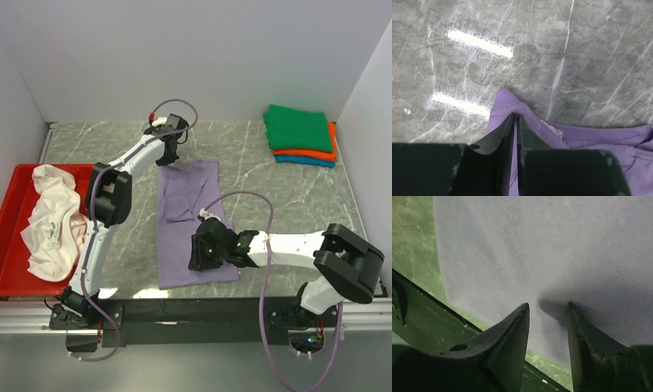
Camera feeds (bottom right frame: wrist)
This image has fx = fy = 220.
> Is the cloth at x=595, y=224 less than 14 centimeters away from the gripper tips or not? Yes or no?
Yes
